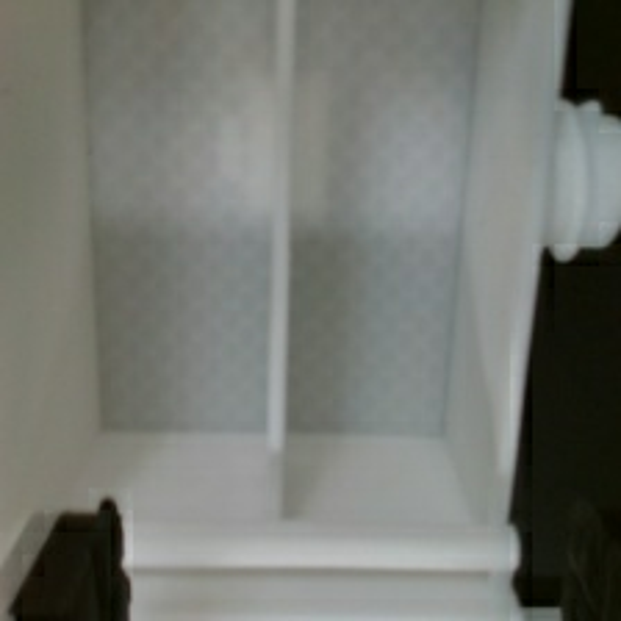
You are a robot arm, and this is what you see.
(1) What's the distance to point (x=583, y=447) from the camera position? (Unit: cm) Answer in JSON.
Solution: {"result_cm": 17.0}
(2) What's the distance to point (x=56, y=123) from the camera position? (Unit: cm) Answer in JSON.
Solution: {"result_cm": 13.7}
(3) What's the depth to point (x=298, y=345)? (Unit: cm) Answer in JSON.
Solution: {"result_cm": 15.7}
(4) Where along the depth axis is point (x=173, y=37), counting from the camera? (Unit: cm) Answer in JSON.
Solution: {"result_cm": 13.8}
